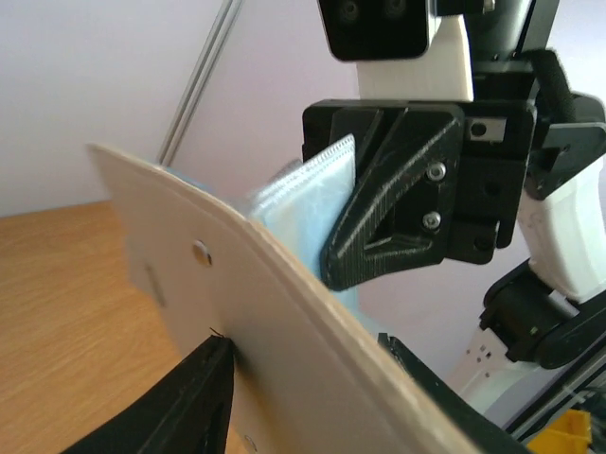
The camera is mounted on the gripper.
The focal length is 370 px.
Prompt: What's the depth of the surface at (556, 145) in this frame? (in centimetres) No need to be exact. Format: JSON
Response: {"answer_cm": 22}

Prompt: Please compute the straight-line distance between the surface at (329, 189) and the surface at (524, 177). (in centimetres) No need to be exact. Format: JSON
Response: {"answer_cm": 10}

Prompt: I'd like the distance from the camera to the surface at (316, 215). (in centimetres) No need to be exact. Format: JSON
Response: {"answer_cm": 10}

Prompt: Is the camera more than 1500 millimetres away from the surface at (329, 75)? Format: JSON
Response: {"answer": false}

